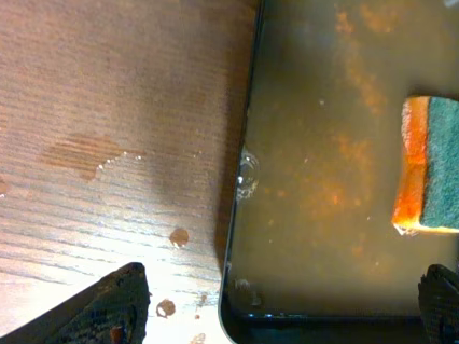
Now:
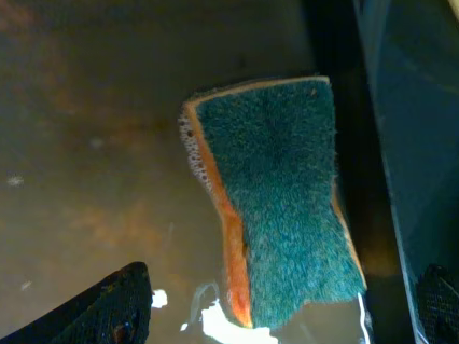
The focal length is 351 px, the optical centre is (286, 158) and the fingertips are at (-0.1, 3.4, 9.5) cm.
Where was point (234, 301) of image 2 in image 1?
[401, 212]
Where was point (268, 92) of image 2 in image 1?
out of view
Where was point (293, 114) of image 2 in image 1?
out of view
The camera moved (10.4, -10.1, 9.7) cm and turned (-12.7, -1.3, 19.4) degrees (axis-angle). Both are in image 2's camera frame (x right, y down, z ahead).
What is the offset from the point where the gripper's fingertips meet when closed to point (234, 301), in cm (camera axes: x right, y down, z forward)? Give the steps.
In image 1: (401, 212)
Lens distortion: small
Without the rotation = (401, 212) rotated by (12.7, 1.3, -19.4) degrees = (409, 92)
Parallax in y = 92 - 301 = -209 px
Pixels from centre = 92 - 158 = -66 px
Depth = (focal length * move down - pixels from centre * move ahead) / parallax = (351 * (-10.1) - (-66) * 9.7) / (-209) = (-3545.1 - (-640.2)) / (-209) = -2904.9 / (-209) = 13.9 cm
Right of the camera = (x - centre x) * depth / focal length = (234 - 286) * 13.9 / 351 = -2.1 cm
Down from the camera = (y - centre y) * depth / focal length = (301 - 158) * 13.9 / 351 = 5.7 cm
Offset = (right, down, depth) - fingertips = (-2.1, 5.7, 13.9) - (-0.1, 3.4, 9.5) = (-2.0, 2.3, 4.4) cm
Between the fingers? no
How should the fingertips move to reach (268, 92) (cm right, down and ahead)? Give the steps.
In image 1: out of view, so can't triangulate
Depth ≈ 12.1 cm
Right of the camera = (x - centre x) * depth / focal length = (268 - 286) * 12.1 / 351 = -0.6 cm
Down from the camera = (y - centre y) * depth / focal length = (92 - 158) * 12.1 / 351 = -2.3 cm
Offset = (right, down, depth) - fingertips = (-0.6, -2.3, 12.1) - (-0.1, 3.4, 9.5) = (-0.5, -5.7, 2.6) cm
Between the fingers? no
